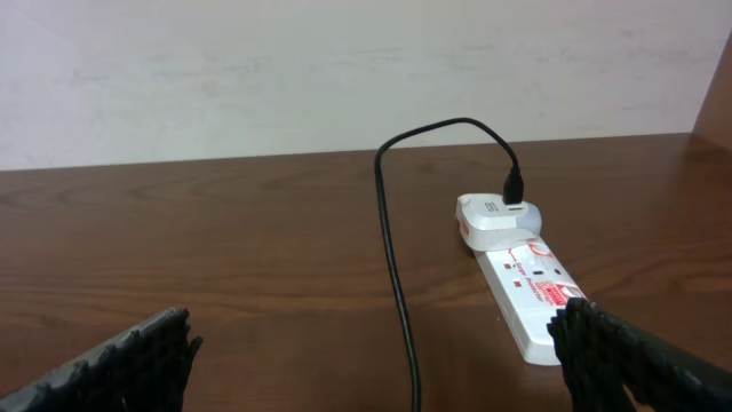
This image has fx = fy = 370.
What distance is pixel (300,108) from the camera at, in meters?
0.585 meters
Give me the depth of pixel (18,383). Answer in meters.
0.276 meters
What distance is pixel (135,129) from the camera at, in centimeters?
59.2 centimeters
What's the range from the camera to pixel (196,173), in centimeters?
58.1 centimeters
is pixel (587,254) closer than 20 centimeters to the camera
no
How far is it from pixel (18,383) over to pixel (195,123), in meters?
0.410 meters
